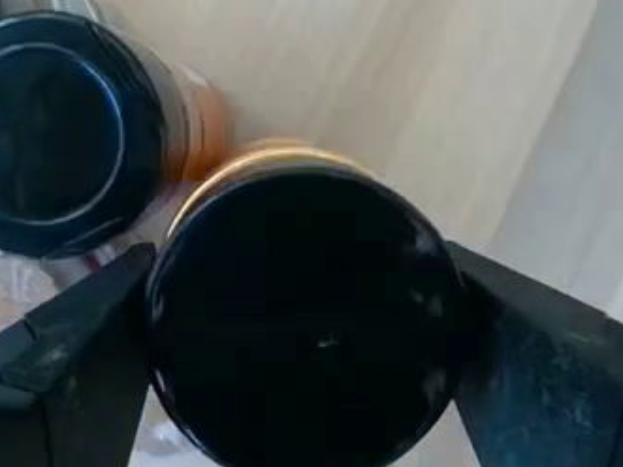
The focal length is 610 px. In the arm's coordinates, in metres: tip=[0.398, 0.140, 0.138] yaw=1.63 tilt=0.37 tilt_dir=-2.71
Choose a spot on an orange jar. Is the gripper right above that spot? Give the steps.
Orange jar: at (303, 319)
Where the gripper would land: (295, 269)
Offset right in the picture ≈ 0.002 m
Offset up in the picture ≈ -0.002 m
Picture right, in the arm's axes = (cos(yaw), sin(yaw)) = (cos(1.63), sin(1.63)) = (-0.059, 0.998)
Picture up, in the arm's axes = (-sin(yaw), cos(yaw)) = (-0.998, -0.059)
Move = offset right · picture right + offset up · picture up = 0.002 · (-0.059, 0.998) + (-0.002) · (-0.998, -0.059) = (0.002, 0.002) m
New position = tip + move = (0.398, 0.140) + (0.002, 0.002) = (0.400, 0.142) m
Distance to move = √(0.002² + 0.002²) = 0.003 m
Lined up (within 0.02 m)? 0.003 < 0.02, so yes
